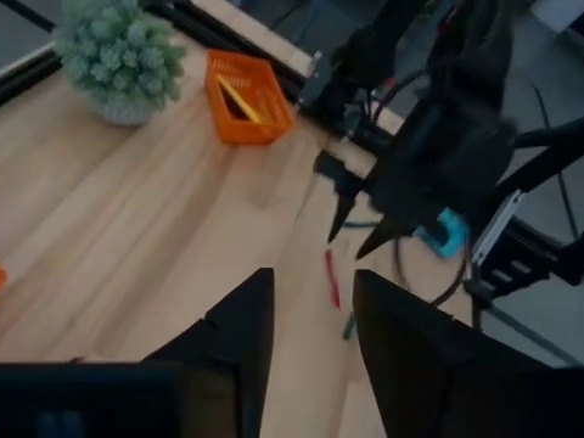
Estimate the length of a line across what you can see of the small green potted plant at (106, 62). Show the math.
True size ~ 13.6 cm
Opposite edges: (61, 62), (180, 62)
Size in the image = 180 - 61 = 119 px
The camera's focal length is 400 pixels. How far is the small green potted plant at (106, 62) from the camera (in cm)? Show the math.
Depth = focal length * true size / size in the image = 400 * 13.6 / 119 = 45.7 cm
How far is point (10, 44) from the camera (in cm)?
157.8
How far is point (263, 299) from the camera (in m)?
0.085
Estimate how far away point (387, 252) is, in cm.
63.8
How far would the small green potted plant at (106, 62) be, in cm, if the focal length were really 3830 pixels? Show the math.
Depth = focal length * true size / size in the image = 3830 * 13.6 / 119 = 437.7 cm
